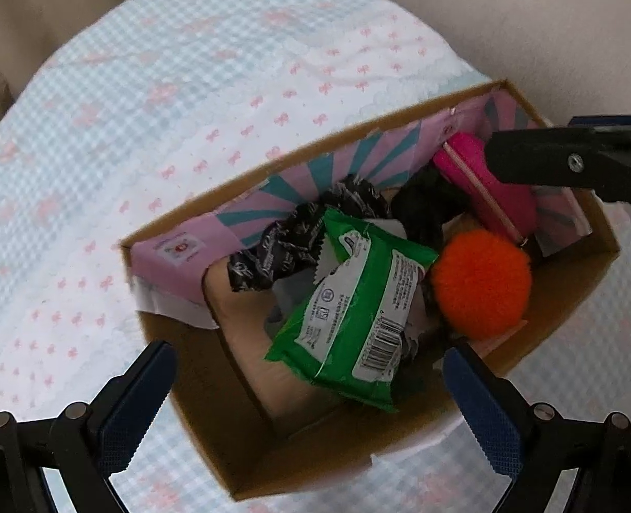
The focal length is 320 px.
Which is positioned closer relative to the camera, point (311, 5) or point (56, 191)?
point (56, 191)

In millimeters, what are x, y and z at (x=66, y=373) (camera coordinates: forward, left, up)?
(248, 267, -127)

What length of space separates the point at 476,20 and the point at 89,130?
620mm

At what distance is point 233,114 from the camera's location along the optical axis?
308 millimetres

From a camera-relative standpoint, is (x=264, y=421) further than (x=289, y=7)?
No

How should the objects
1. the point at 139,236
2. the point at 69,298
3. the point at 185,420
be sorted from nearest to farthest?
the point at 185,420
the point at 139,236
the point at 69,298

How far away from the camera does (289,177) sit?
0.195 metres

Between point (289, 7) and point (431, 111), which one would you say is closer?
point (431, 111)

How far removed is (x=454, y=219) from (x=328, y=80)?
0.668 feet

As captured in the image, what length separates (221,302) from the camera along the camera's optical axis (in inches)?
10.11

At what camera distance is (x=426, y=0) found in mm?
423

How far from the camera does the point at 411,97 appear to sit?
297mm

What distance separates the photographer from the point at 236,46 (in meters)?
0.333

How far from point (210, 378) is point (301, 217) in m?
0.125

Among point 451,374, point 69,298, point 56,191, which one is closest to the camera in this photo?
point 451,374

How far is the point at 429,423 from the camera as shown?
144 mm

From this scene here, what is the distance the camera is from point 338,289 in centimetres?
15.8

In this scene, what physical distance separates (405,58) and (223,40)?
232 millimetres

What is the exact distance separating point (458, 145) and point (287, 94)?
0.185 m

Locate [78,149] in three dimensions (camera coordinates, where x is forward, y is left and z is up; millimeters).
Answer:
(302, 297, 134)

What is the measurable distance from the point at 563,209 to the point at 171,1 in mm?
568

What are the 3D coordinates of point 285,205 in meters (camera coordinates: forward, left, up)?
(0.221, 0.021, 0.036)

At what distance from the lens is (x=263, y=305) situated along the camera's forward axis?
0.255m
